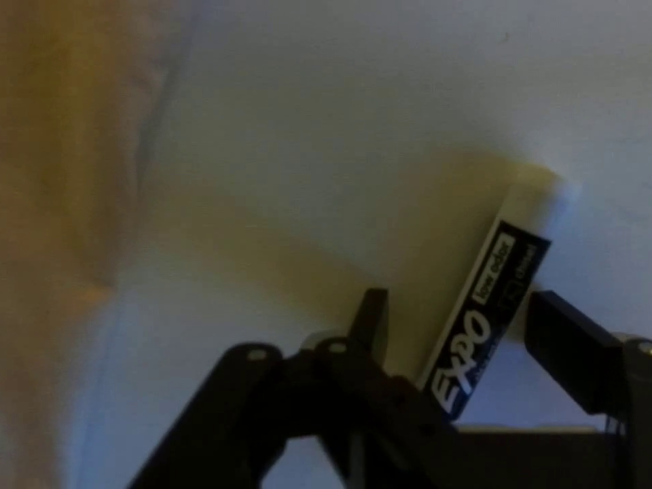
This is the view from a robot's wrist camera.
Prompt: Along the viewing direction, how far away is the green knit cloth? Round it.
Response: green knit cloth not visible

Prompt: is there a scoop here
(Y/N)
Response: N

